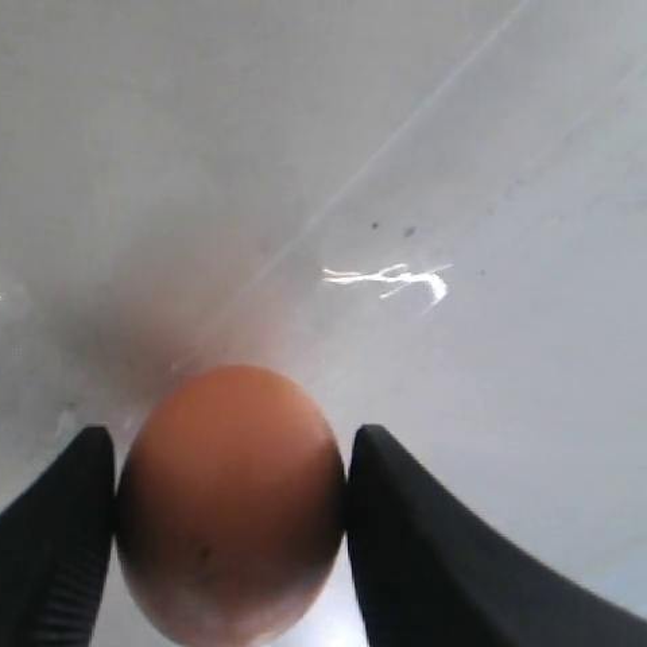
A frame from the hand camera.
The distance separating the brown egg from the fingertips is 1.8 centimeters.
